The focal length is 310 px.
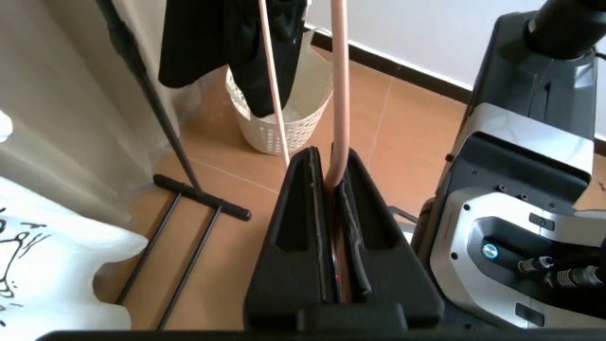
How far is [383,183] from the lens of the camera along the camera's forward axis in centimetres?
138.6

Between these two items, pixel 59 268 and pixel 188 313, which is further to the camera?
pixel 188 313

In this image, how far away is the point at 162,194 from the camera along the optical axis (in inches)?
47.41

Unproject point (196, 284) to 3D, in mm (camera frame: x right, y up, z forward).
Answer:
(-369, -404, 1101)

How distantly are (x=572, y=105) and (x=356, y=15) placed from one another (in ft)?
3.883

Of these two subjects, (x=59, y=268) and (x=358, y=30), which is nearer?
(x=59, y=268)

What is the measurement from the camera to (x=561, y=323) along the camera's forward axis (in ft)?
0.975

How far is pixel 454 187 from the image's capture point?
404mm

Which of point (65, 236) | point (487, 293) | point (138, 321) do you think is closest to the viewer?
point (487, 293)

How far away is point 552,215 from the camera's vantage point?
1.193 feet

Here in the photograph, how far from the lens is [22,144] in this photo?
0.618 meters

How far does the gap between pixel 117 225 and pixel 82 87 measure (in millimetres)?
526

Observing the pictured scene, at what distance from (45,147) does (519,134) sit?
92.3cm

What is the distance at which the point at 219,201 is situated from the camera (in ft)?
3.964

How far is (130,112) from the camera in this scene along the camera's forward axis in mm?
956

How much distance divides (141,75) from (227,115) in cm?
87.7

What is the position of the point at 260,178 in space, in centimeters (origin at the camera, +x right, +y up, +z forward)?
(-16.5, -3.1, 130.0)

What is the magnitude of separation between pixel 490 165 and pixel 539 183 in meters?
0.060

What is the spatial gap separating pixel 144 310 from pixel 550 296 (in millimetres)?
1121

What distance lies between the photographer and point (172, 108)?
118.3 centimetres

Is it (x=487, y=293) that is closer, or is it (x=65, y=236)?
(x=487, y=293)

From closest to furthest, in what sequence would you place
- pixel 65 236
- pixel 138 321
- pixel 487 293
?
pixel 487 293 → pixel 65 236 → pixel 138 321

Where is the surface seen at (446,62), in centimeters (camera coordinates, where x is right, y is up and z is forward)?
(69.0, 51.1, 145.7)
